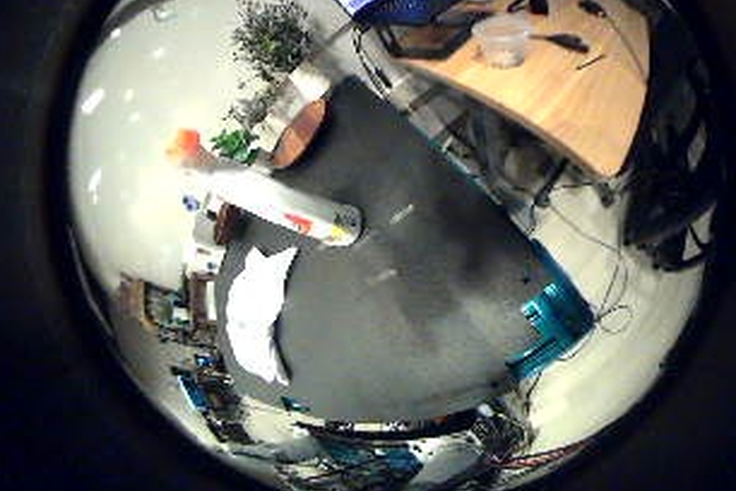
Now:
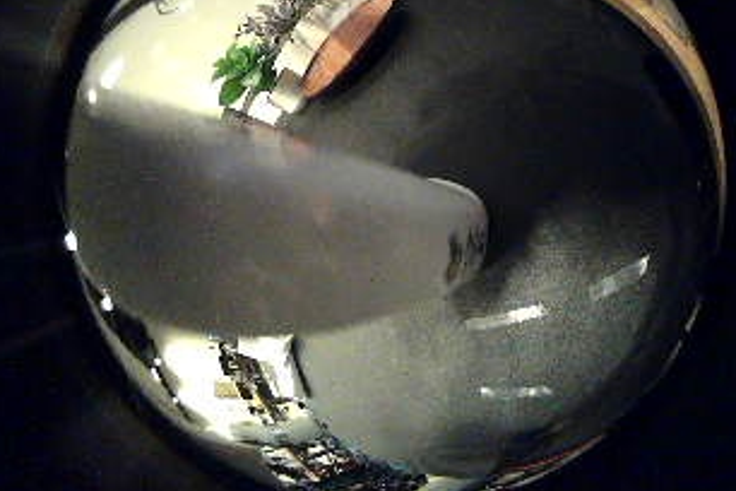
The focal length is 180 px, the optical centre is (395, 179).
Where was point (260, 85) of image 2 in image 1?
[245, 161]
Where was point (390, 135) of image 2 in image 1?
[323, 187]
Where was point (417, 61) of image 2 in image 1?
[334, 151]
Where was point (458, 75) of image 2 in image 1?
[348, 158]
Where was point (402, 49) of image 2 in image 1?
[329, 143]
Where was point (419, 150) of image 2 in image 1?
[333, 191]
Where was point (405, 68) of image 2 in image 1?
[329, 154]
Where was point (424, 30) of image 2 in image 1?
[339, 131]
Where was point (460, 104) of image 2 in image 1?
[347, 170]
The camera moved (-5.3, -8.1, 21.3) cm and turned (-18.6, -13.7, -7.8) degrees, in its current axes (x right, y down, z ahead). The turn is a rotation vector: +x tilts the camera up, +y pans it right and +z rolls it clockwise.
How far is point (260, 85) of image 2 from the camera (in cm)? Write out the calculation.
In image 1: (245, 161)
Lens distortion: too large to triangulate
Estimated depth ~ 26.7 cm
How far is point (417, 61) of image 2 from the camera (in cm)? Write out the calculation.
In image 1: (334, 151)
Lens distortion: too large to triangulate
Estimated depth ~ 18.2 cm
